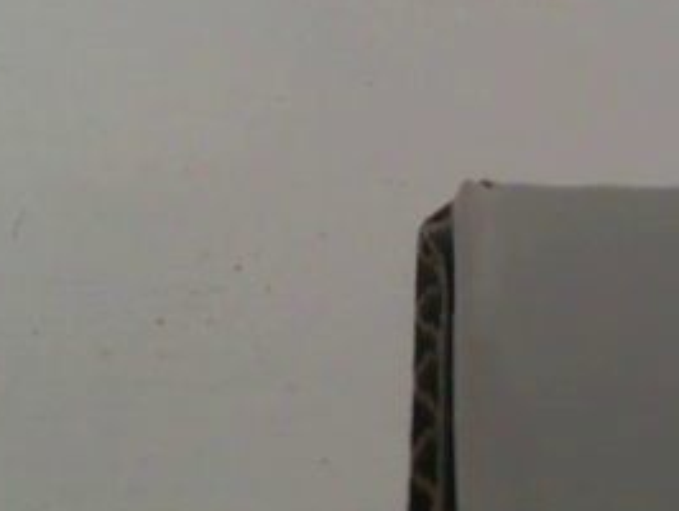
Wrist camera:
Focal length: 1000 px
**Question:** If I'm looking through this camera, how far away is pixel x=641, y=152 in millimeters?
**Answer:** 240mm

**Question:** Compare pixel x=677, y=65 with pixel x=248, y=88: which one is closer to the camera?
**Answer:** Pixel x=248, y=88

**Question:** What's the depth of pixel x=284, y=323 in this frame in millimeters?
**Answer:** 198mm

